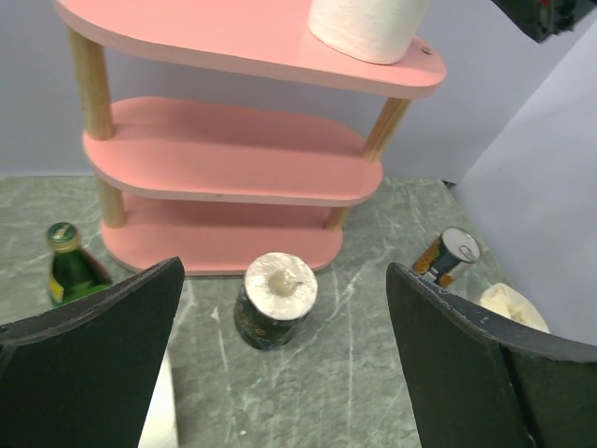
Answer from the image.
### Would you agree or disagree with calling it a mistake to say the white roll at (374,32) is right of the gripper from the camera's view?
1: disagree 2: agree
1

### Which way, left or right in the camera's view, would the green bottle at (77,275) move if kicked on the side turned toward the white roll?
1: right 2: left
2

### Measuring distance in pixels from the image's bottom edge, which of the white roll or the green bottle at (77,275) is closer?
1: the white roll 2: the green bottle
2

